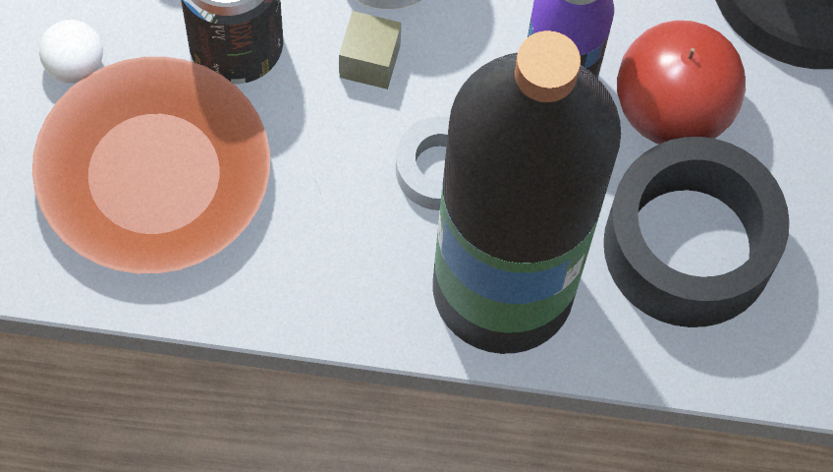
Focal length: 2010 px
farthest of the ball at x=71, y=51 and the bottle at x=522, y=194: the ball
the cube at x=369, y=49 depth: 1.26 m
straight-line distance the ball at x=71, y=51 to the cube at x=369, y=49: 0.19 m
